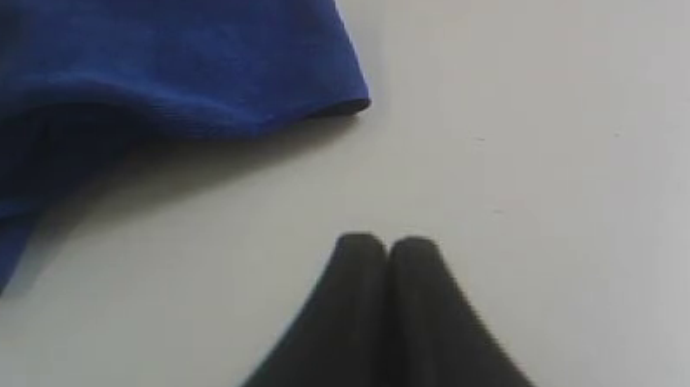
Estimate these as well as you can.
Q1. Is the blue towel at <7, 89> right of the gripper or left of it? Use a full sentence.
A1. To center on the blue towel at <7, 89>, the arm must translate left.

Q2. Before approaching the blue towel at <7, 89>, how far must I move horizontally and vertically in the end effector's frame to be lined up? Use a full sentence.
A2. To center the blue towel at <7, 89> on the tool axis, the gripper moves 5.7 in to the left and 2.0 in down.

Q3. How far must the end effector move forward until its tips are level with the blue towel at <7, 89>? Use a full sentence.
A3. Projected onto the approach axis, the distance from the fingertips to the blue towel at <7, 89> comes to 8.4 in.

